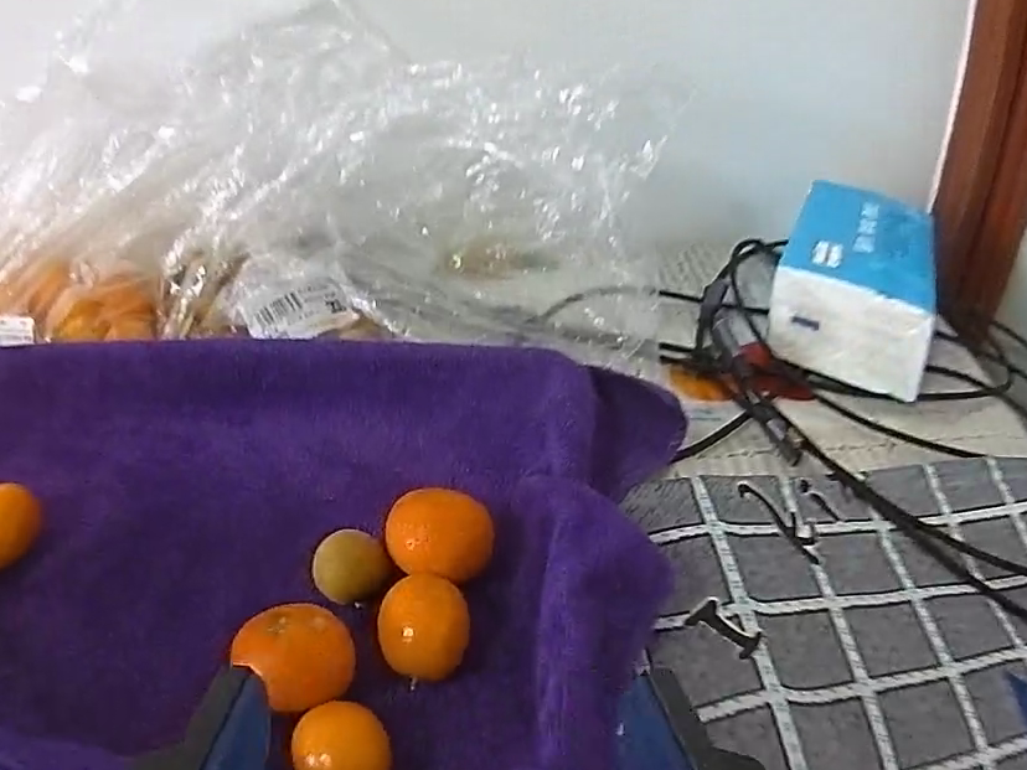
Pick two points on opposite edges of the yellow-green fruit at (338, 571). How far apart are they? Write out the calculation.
Physical size ≈ 2.8 cm
Edge pixels: (315, 583), (383, 549)
Apparent size = sqrt((383 - 315)^2 + (583 - 549)^2) = 76 px
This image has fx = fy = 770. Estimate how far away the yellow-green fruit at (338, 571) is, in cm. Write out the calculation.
Distance = focal length * physical size / apparent size = 770 * 2.8 / 76 = 28.4 cm
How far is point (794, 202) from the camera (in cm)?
45.8
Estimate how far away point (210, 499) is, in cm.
31.7
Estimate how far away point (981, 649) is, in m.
0.248
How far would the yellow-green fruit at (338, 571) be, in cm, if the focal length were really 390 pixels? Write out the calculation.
Distance = focal length * physical size / apparent size = 390 * 2.8 / 76 = 14.4 cm
